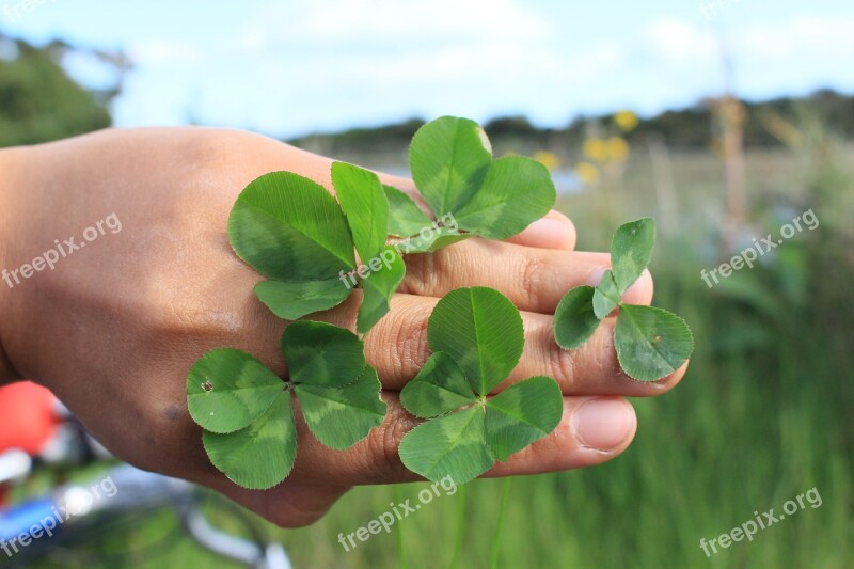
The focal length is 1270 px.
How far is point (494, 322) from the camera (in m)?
0.232
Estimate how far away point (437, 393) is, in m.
0.242
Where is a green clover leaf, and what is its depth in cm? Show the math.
Pixel: (268, 401)
Edges: (204, 431), (373, 369)
Size in the image = √((373 − 204)² + (431 − 369)²) = 180 px
Actual size ≈ 3.4 cm
Distance = focal length × actual size ÷ size in the image = 1270 × 3.4 ÷ 180 = 24.0 cm
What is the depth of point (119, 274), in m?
0.264
